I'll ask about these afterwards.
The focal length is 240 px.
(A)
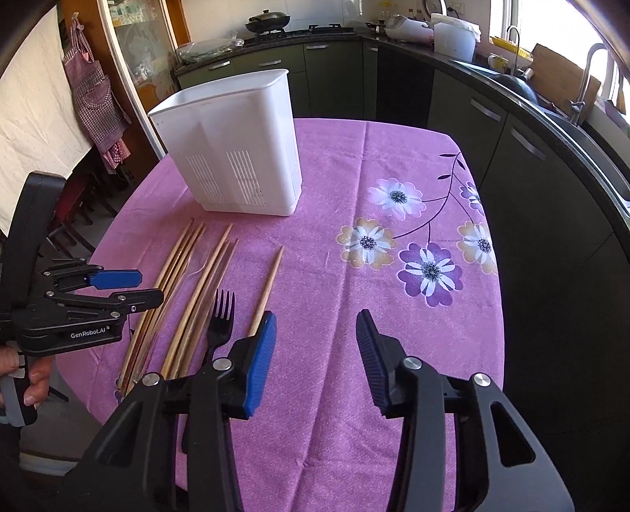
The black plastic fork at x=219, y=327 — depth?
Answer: 21.2 centimetres.
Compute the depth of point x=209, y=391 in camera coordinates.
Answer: 6.2 centimetres.
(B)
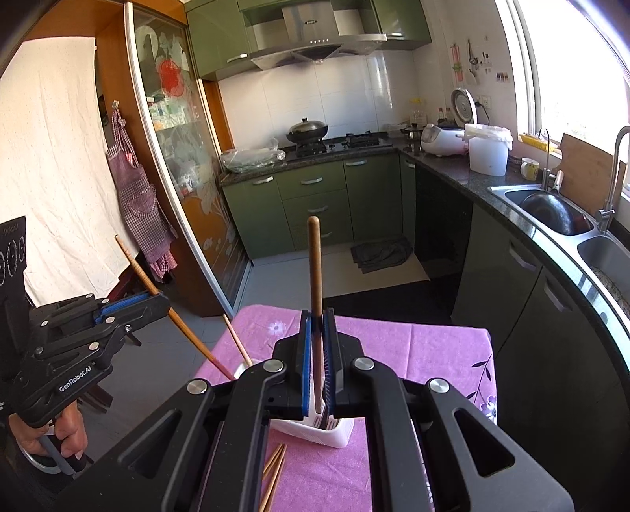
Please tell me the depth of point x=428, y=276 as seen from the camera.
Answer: 152.8 centimetres.
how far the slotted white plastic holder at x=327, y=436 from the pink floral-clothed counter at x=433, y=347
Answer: 29.0 centimetres.
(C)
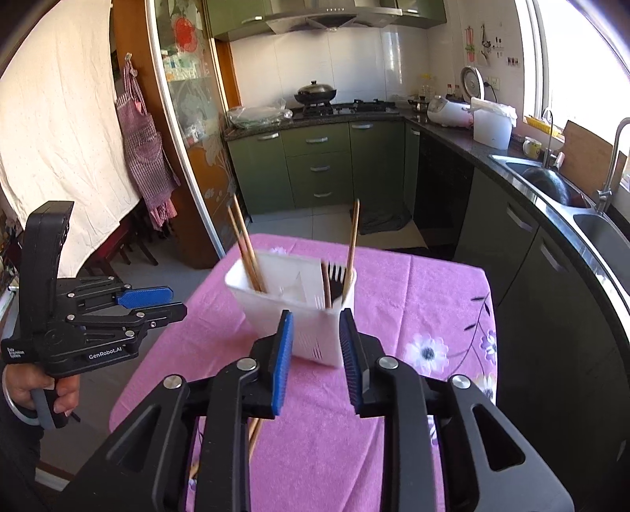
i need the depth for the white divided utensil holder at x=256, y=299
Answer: 25.2 centimetres.
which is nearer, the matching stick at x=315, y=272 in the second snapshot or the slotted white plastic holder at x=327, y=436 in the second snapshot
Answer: The matching stick.
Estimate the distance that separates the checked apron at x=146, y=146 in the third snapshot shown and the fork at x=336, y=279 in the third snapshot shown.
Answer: 126.3 centimetres.
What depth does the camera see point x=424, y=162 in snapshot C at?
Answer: 124.1 centimetres.
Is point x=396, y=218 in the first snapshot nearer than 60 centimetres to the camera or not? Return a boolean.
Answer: True
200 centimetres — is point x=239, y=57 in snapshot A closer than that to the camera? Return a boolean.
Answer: True
